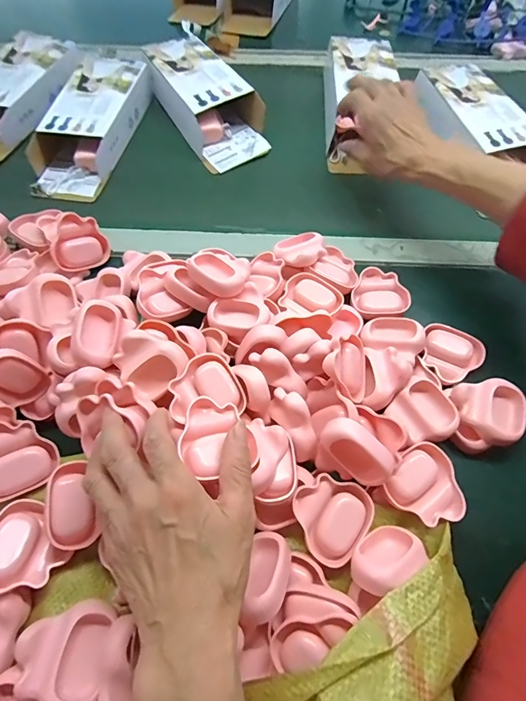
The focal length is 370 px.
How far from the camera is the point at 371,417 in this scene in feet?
1.07

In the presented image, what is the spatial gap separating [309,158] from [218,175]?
176 mm

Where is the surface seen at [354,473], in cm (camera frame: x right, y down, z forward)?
(7.4, 10.0, 30.5)

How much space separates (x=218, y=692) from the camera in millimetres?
189

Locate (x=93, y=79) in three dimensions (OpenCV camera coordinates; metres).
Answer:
(-0.246, -0.393, 0.541)

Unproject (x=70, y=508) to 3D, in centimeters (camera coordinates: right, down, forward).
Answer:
(-14.8, 12.1, 28.6)

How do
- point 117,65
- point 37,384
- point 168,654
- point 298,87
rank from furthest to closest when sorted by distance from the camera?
point 298,87 > point 117,65 > point 37,384 > point 168,654

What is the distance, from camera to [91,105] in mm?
515

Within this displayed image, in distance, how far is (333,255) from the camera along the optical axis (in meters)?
0.44

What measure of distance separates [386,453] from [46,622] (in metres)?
0.27

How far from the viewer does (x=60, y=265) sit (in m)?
0.42

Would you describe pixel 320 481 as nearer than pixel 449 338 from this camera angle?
Yes

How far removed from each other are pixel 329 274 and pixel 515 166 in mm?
202

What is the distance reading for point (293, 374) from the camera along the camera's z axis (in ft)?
1.09

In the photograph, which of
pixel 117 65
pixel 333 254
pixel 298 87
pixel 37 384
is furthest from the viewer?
pixel 298 87

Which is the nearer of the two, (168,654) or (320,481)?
(168,654)

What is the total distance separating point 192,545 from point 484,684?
19.8cm

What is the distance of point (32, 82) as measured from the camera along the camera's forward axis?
1.774 ft

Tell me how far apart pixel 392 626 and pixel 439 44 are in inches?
34.01

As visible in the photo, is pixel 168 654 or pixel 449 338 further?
pixel 449 338

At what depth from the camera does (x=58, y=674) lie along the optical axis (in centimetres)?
23.9

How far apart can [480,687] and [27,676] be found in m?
0.28

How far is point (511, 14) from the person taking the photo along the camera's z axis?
2.140 ft
